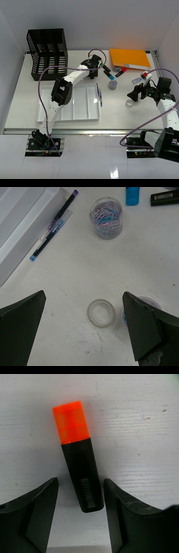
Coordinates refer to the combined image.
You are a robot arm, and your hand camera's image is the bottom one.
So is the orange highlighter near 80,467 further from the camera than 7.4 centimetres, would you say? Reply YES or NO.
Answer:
YES
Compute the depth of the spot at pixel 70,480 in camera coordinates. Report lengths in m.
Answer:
About 0.151 metres
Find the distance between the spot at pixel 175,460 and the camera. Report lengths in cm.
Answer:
About 14.5 centimetres
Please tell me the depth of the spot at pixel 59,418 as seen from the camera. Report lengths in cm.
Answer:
About 12.3 centimetres
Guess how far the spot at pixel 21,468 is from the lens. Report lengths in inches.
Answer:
About 5.8 inches
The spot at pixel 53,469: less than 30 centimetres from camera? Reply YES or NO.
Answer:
YES
